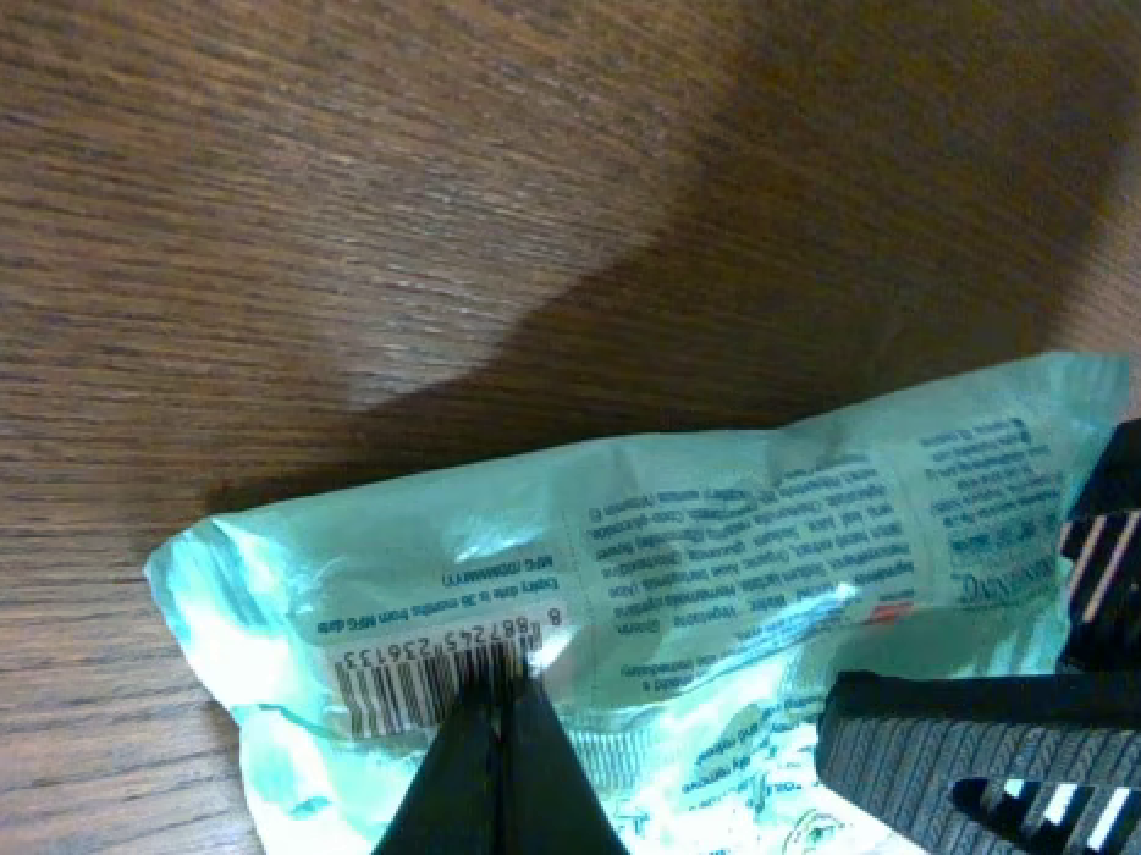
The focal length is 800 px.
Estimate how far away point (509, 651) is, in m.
0.093
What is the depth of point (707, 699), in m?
0.099
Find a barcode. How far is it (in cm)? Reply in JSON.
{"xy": [397, 685], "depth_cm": 9.1}
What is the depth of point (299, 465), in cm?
9.3
